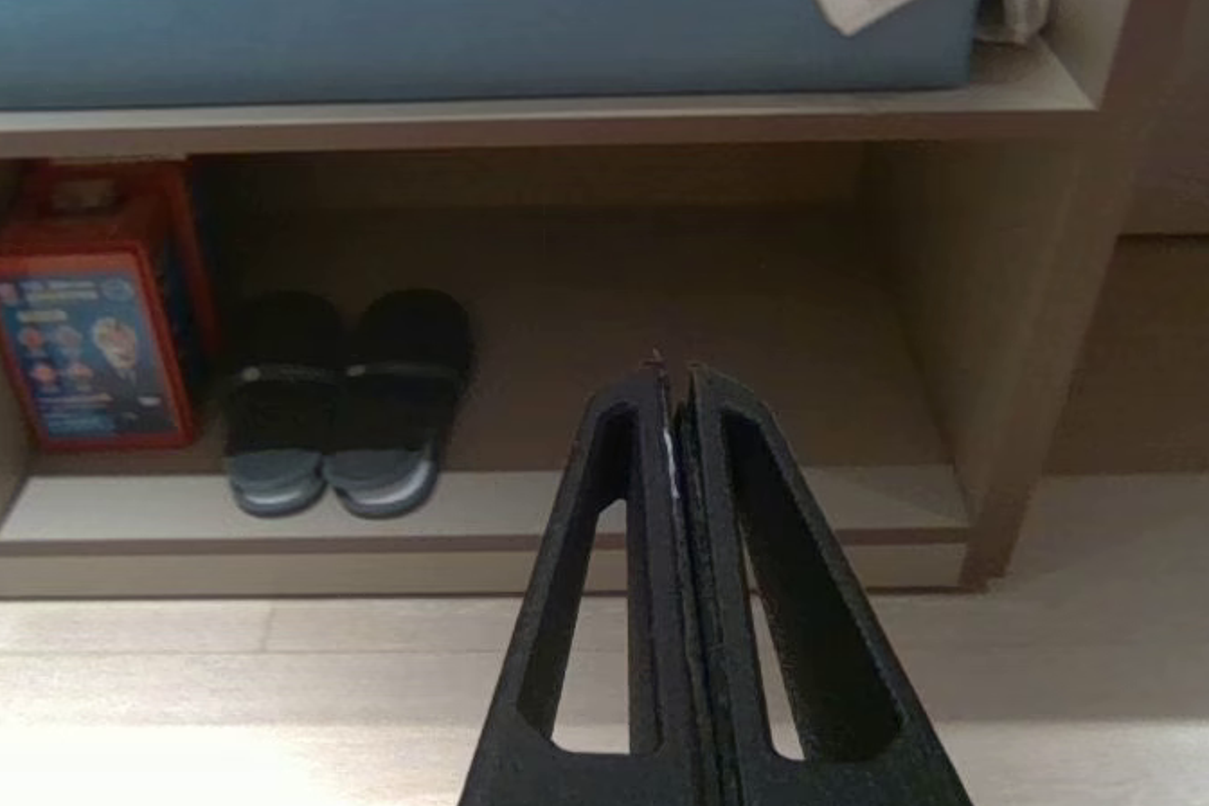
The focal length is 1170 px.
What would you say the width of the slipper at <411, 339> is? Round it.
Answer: For the slipper at <411, 339>, the width is 4 in.
